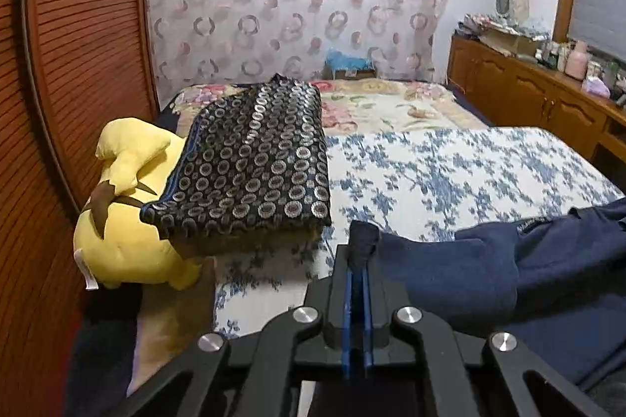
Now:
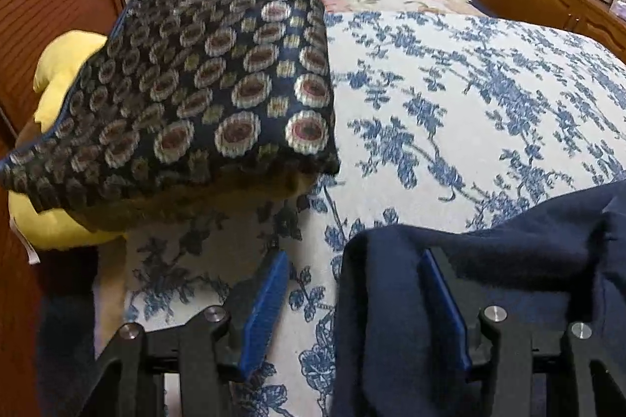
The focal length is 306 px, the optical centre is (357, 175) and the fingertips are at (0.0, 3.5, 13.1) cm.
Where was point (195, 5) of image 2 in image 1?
[257, 140]
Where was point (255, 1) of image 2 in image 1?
[292, 144]
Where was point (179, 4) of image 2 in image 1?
[245, 135]
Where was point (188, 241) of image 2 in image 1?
[254, 261]
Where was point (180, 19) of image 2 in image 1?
[251, 148]
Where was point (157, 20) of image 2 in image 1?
[235, 144]
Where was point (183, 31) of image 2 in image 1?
[255, 157]
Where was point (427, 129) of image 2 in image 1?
[383, 212]
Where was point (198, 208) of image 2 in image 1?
[263, 243]
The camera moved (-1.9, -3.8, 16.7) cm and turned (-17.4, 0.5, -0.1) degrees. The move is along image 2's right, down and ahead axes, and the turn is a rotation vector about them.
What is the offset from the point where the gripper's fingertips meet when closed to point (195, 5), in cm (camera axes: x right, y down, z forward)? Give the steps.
In image 1: (257, 140)
Lens distortion: too large to triangulate
Depth by eye ≈ 15.2 cm
Right of the camera ≈ -10.3 cm
Down from the camera ≈ -10.8 cm
From the fingertips = (right, down, depth) - fingertips = (-10.3, -10.8, 15.2) - (0.0, 3.5, 13.1) = (-10.3, -14.3, 2.1) cm
Between the fingers? no
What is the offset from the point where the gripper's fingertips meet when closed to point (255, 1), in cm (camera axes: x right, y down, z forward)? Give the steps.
In image 1: (292, 144)
Lens distortion: too large to triangulate
Depth by eye ≈ 14.6 cm
Right of the camera ≈ -5.8 cm
Down from the camera ≈ -9.9 cm
From the fingertips = (right, down, depth) - fingertips = (-5.8, -9.9, 14.6) - (0.0, 3.5, 13.1) = (-5.8, -13.4, 1.5) cm
Between the fingers? no
